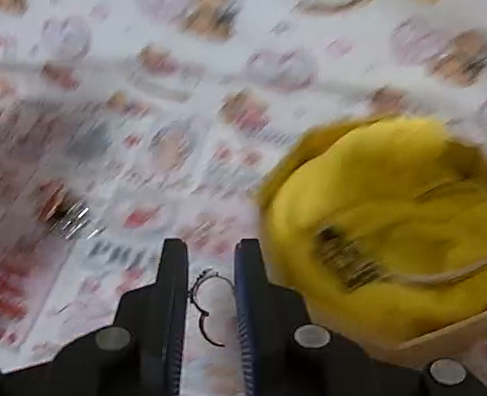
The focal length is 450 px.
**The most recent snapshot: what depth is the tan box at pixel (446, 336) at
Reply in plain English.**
Somewhere near 0.150 meters.

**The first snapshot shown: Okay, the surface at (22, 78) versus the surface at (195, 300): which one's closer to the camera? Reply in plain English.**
The surface at (195, 300) is the nearer one.

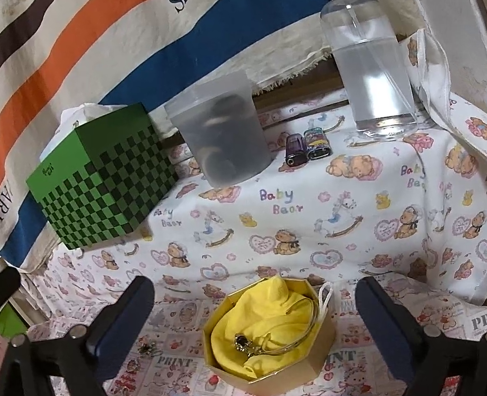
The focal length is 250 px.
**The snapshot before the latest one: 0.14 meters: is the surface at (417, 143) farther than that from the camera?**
Yes.

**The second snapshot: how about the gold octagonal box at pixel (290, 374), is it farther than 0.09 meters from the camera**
Yes.

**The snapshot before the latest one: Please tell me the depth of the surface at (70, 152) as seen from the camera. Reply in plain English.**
0.267 meters, roughly.

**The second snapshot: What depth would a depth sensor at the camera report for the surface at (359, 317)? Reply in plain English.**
Close to 0.207 meters.

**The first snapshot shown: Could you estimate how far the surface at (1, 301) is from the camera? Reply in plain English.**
It's roughly 0.204 meters from the lens.

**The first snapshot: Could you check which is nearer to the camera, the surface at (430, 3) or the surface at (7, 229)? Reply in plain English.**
It looks like the surface at (430, 3) is nearer.

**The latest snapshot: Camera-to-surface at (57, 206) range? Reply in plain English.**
0.269 meters or so.

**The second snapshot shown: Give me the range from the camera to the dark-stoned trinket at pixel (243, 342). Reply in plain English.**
0.217 meters or so.

